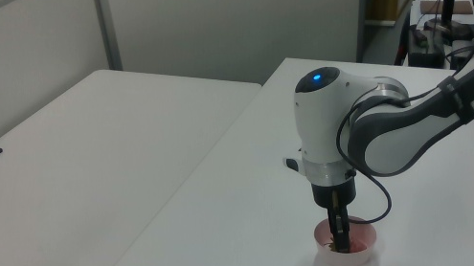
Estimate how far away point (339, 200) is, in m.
0.980
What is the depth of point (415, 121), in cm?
78.8
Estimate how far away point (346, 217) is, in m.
1.023
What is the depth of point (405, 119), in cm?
79.0
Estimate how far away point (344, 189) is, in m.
0.970
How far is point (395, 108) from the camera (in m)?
0.817
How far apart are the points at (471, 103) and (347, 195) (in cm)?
26.8
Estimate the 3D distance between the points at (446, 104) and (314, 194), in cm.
29.2
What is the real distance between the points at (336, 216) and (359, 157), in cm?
19.6
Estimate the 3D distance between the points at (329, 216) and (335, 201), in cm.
5.2
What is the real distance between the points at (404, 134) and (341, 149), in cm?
14.1
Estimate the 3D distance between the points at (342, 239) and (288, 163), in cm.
16.1
